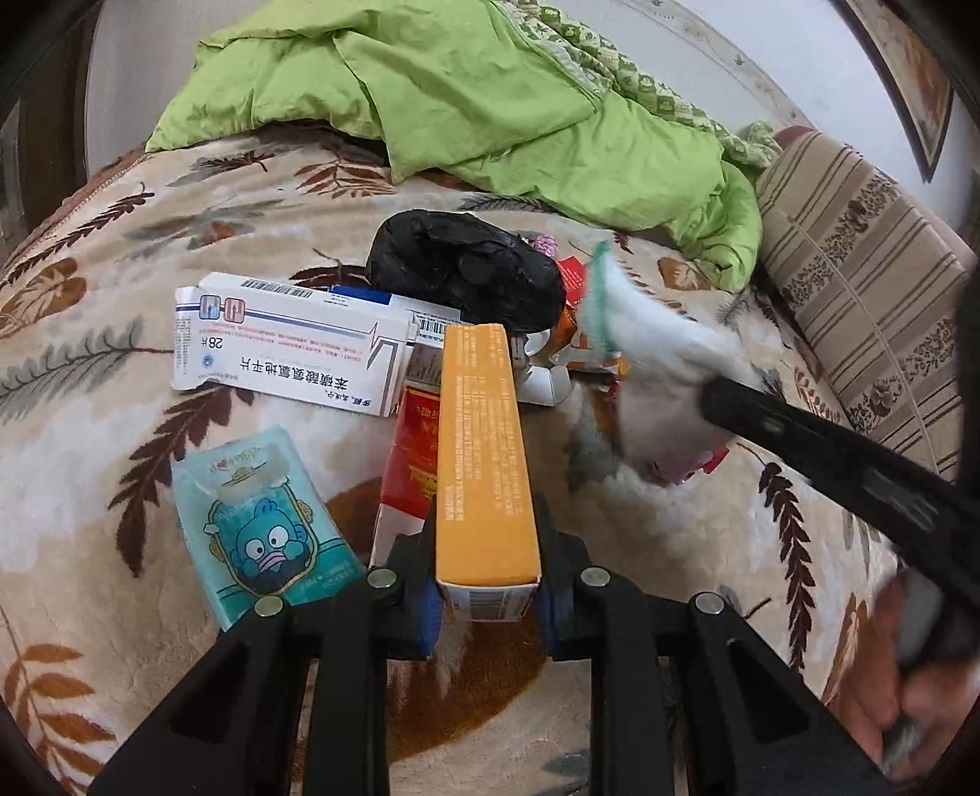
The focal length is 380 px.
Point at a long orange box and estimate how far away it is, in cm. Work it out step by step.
Location: (481, 454)
Edge pixels: (437, 473), (528, 473)
Apparent size = 528 - 437 = 91 px
True size ≈ 2.3 cm
Distance = focal length · true size / apparent size = 380 · 2.3 / 91 = 9.6 cm
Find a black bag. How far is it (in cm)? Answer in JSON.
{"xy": [466, 276], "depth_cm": 17.4}
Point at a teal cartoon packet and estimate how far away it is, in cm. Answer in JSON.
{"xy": [264, 521], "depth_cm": 10.9}
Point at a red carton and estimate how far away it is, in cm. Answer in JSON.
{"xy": [417, 454], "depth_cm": 14.9}
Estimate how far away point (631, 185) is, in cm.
47.8
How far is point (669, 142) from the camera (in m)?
0.468
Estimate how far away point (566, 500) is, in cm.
18.5
